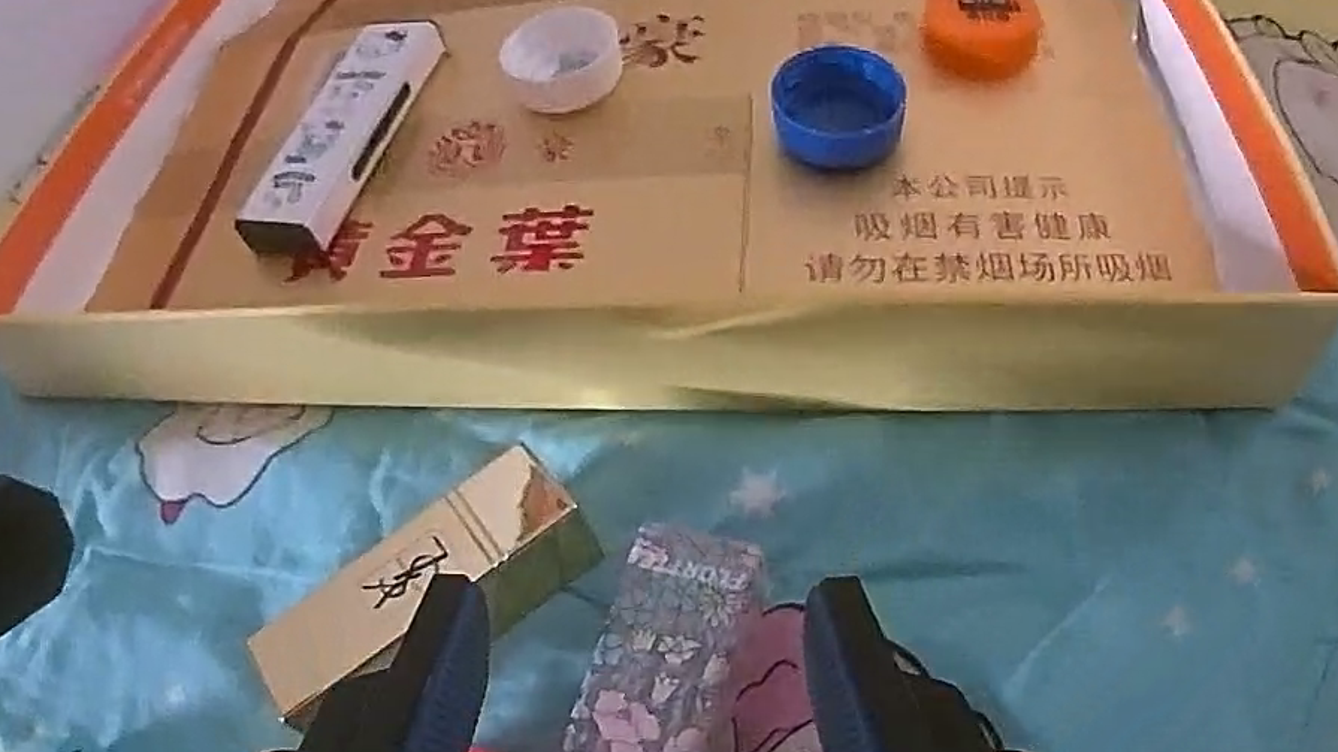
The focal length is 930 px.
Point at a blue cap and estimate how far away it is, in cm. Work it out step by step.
Position in the image: (839, 111)
Edges: (772, 110), (905, 110)
Size in the image = 905 − 772 = 133 px
True size ≈ 3.0 cm
Depth = focal length × true size ÷ size in the image = 930 × 3.0 ÷ 133 = 21.0 cm
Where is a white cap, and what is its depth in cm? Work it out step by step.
Position in the image: (562, 59)
Edges: (513, 81), (621, 36)
Size in the image = √((621 − 513)² + (81 − 36)²) = 117 px
True size ≈ 2.9 cm
Depth = focal length × true size ÷ size in the image = 930 × 2.9 ÷ 117 = 23.1 cm
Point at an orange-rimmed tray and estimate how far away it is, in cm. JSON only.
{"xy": [1269, 370], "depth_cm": 14.0}
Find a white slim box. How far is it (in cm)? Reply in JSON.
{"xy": [343, 138], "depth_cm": 21.9}
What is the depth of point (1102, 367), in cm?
14.6
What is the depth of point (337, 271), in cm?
21.0
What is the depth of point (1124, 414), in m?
0.15
